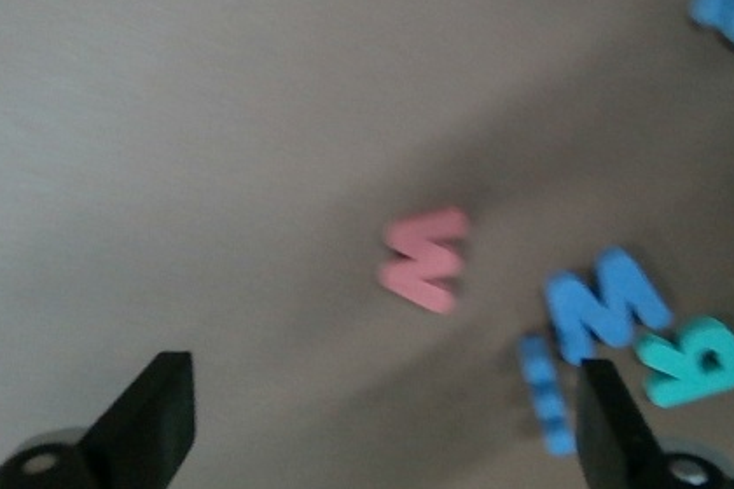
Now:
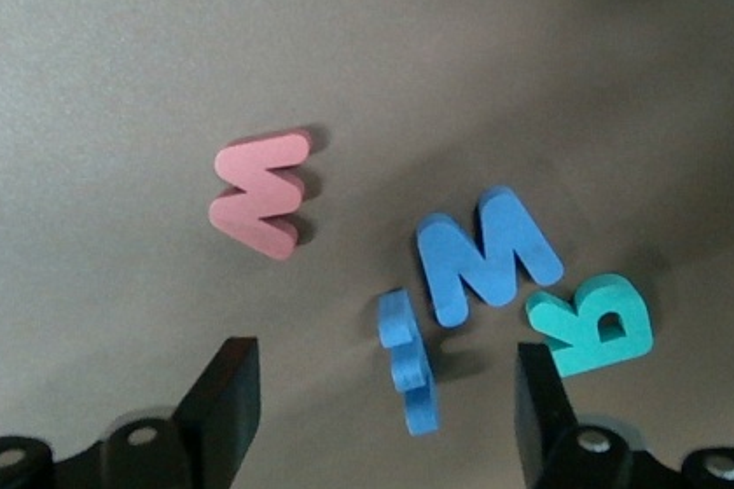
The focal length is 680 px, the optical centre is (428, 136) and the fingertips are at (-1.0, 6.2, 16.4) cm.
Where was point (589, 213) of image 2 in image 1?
[689, 269]
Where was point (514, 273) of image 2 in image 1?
[628, 319]
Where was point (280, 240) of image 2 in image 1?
[437, 295]
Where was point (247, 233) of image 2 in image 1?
[410, 290]
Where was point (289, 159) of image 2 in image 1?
[447, 232]
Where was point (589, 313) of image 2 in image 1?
[692, 351]
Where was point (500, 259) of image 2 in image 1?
[616, 307]
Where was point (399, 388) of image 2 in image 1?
[538, 416]
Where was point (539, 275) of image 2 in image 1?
[648, 320]
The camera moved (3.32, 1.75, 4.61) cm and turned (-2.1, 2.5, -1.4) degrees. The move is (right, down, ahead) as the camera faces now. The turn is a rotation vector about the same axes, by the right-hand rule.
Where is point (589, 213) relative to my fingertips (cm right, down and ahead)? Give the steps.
In image 1: (689, 269)
Lens distortion: small
Corrected for the turn = (689, 269) rotated by (2.1, -2.5, 1.4) degrees = (651, 247)
Parallax in x = 651 - 589 = 62 px
Pixels from centre = 651 - 428 = 223 px
Depth = (focal length * move right - pixels from centre * move ahead) / parallax = (680 * 3.32 - 223 * 4.61) / 62 = (2257.6 - 1028.03) / 62 = 1229.57 / 62 = 19.8 cm
Right of the camera = (x - centre x) * depth / focal length = (589 - 428) * 19.8 / 680 = 4.7 cm
Down from the camera = (y - centre y) * depth / focal length = (213 - 136) * 19.8 / 680 = 2.2 cm
Offset = (right, down, depth) - fingertips = (4.7, 2.2, 19.8) - (-1.0, 6.2, 16.4) = (5.7, -4.0, 3.4) cm
Between the fingers? no
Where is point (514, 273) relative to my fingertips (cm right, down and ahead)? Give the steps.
In image 1: (628, 319)
Lens distortion: small
Corrected for the turn = (628, 319) rotated by (2.1, -2.5, 1.4) degrees = (590, 295)
Parallax in x = 590 - 514 = 76 px
Pixels from centre = 590 - 428 = 162 px
Depth = (focal length * move right - pixels from centre * move ahead) / parallax = (680 * 3.32 - 162 * 4.61) / 76 = (2257.6 - 746.82) / 76 = 1510.78 / 76 = 19.9 cm
Right of the camera = (x - centre x) * depth / focal length = (514 - 428) * 19.9 / 680 = 2.5 cm
Down from the camera = (y - centre y) * depth / focal length = (273 - 136) * 19.9 / 680 = 4.0 cm
Offset = (right, down, depth) - fingertips = (2.5, 4.0, 19.9) - (-1.0, 6.2, 16.4) = (3.5, -2.2, 3.5) cm
Between the fingers? no
